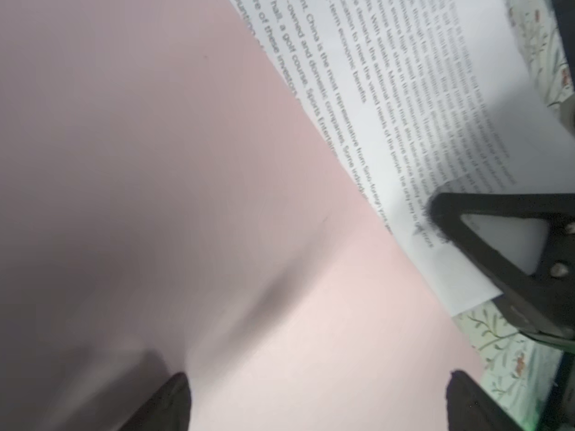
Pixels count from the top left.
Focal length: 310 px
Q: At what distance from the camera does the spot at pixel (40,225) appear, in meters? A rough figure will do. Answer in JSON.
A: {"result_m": 0.09}
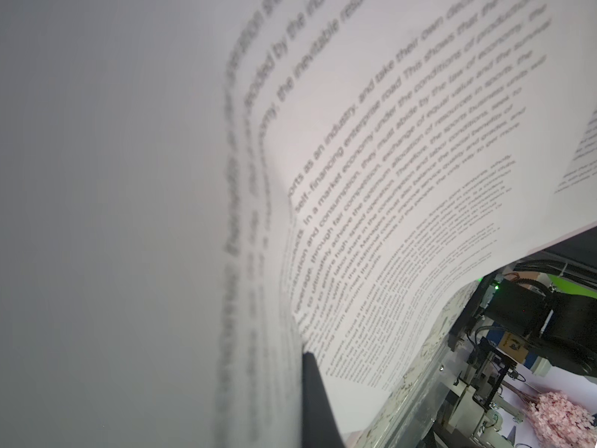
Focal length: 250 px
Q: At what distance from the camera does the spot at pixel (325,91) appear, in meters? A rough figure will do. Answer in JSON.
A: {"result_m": 0.06}
